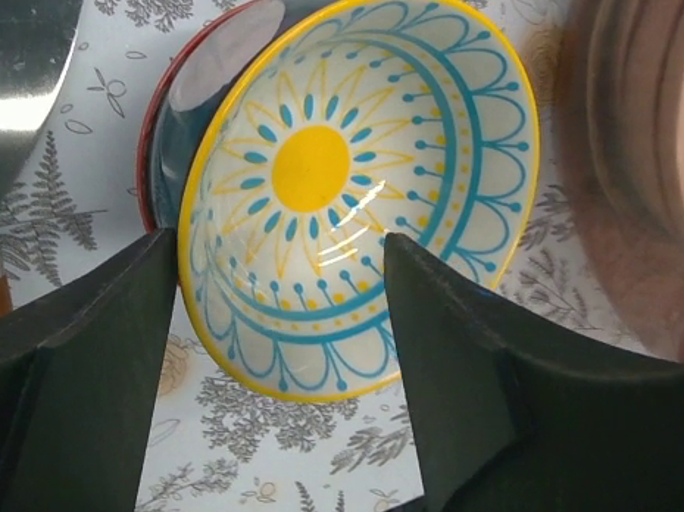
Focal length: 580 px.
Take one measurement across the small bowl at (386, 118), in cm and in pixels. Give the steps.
True span ≈ 11.8 cm
Edge pixels: (200, 337), (509, 45)
Apparent span = sqrt((509 - 200)^2 + (337 - 45)^2) = 425 px
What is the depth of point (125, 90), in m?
0.225
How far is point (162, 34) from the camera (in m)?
0.228
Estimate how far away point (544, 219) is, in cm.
32.9
